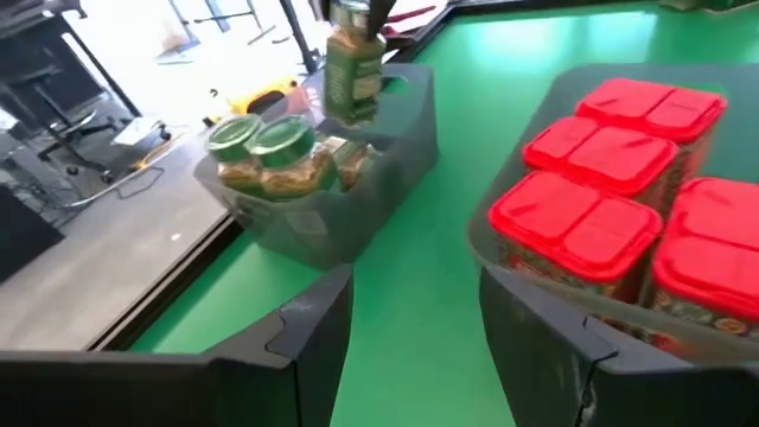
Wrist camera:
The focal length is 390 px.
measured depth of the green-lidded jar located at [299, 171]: 10.6 in
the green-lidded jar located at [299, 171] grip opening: 1.9 in
